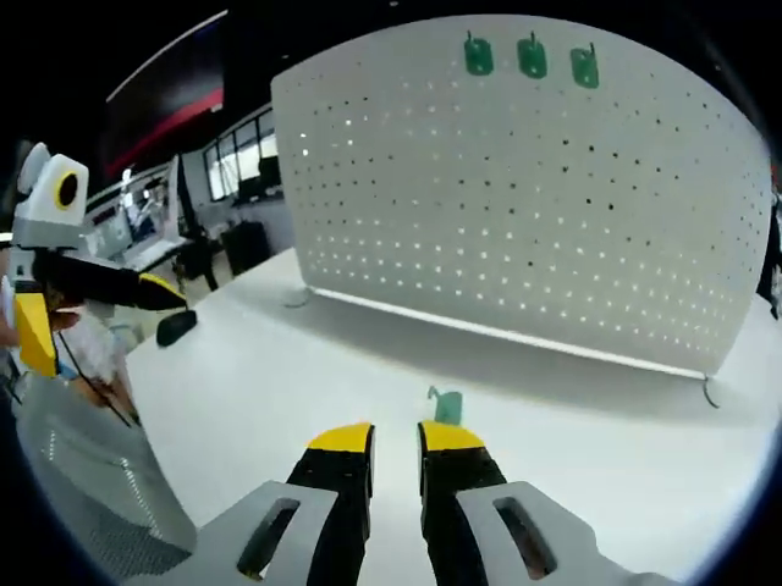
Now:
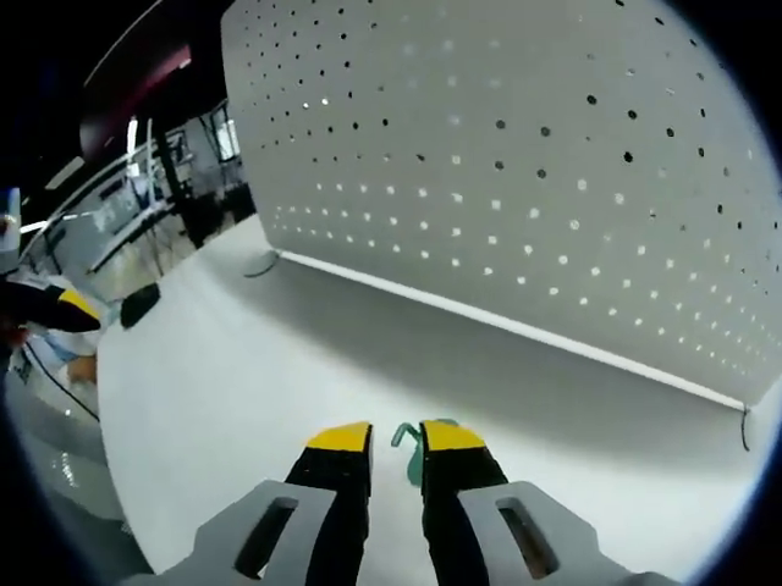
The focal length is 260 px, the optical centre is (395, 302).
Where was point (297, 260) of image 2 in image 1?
[330, 295]
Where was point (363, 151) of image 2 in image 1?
[397, 220]
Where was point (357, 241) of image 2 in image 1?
[387, 281]
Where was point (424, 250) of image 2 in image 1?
[436, 286]
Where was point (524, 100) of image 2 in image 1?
[499, 193]
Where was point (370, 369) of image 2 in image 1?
[406, 364]
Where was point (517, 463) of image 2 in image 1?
[510, 410]
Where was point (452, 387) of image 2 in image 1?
[462, 370]
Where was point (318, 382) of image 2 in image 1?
[370, 375]
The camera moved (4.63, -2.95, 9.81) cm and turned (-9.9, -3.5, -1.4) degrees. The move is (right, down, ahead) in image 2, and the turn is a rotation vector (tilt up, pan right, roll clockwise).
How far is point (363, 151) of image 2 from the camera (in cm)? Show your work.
Same point in image 1: (397, 220)
Lens distortion: too large to triangulate
Depth by eye ≈ 16.9 cm
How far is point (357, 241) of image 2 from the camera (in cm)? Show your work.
Same point in image 1: (387, 281)
Lens distortion: small
Corrected for the turn = (387, 281) rotated by (9.9, 3.5, 1.4) degrees = (404, 235)
Shift in x = 404 − 357 = 47 px
Pixels from centre = 404 − 395 = 9 px
Depth = (focal length × move right − pixels from centre × move ahead) ÷ shift = (260 × 4.63 − 9 × 9.81) ÷ 47 = (1203.8 − 88.29) ÷ 47 = 1115.51 ÷ 47 = 23.7 cm
